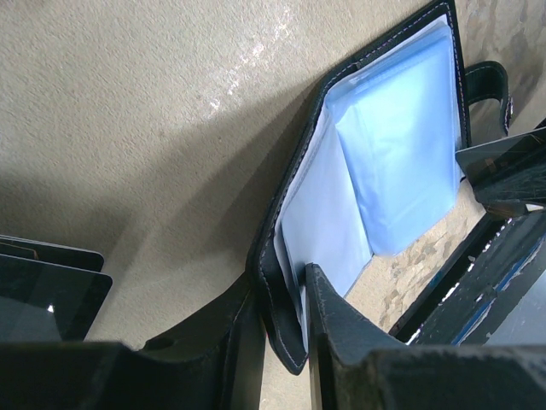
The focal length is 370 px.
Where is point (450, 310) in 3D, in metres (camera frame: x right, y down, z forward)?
(0.139, 0.082, 0.273)

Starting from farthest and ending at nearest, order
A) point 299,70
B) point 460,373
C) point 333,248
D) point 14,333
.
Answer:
point 333,248
point 299,70
point 14,333
point 460,373

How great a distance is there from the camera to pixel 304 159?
0.137m

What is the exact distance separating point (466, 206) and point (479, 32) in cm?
10.8

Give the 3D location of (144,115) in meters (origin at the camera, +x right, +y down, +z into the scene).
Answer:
(-0.041, -0.029, 0.123)

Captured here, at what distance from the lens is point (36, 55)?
104 mm

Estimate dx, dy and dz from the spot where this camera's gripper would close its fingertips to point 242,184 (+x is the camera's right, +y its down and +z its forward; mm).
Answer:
(-17, -34, 1)

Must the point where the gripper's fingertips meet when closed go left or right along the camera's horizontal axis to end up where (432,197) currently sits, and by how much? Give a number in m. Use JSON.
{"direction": "right", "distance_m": 0.078}

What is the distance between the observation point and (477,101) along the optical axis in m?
0.187

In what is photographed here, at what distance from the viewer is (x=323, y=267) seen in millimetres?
158

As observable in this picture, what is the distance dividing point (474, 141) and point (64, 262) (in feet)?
0.693

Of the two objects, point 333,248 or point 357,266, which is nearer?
point 333,248

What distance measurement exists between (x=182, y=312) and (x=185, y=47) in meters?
0.106

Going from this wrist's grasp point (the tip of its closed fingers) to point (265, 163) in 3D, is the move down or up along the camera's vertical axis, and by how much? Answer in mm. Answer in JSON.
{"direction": "up", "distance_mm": 42}

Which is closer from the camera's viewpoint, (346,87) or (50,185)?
(50,185)

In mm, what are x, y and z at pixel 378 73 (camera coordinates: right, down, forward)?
(43, -53, 144)

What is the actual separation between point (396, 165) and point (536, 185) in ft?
0.280

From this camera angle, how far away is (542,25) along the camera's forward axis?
19.4 centimetres

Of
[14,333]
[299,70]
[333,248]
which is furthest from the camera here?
[333,248]

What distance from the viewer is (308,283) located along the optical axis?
11.8cm

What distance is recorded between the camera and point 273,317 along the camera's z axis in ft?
0.424

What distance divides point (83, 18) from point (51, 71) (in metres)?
0.017

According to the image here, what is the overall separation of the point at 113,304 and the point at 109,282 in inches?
1.45

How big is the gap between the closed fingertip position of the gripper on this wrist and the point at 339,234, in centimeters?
3.0

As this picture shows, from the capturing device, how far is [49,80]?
108mm

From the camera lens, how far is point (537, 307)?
356 millimetres

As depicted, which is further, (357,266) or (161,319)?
(357,266)
